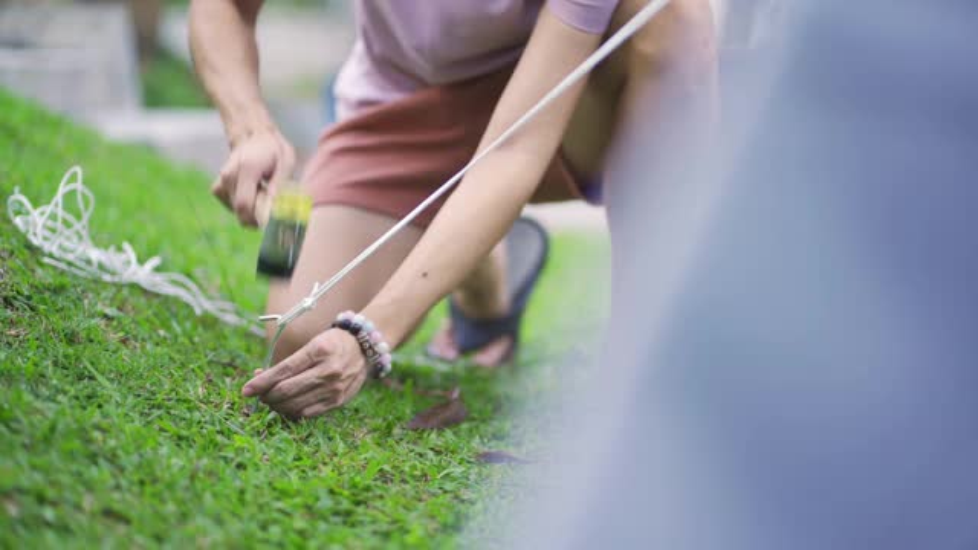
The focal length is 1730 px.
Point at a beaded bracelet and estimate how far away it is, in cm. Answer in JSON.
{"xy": [367, 341], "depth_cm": 147.6}
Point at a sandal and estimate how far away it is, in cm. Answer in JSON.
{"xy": [520, 287], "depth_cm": 222.0}
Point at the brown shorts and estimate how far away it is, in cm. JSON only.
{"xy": [416, 150], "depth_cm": 183.9}
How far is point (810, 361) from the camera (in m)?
1.395
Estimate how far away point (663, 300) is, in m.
1.447
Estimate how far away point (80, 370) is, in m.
1.495
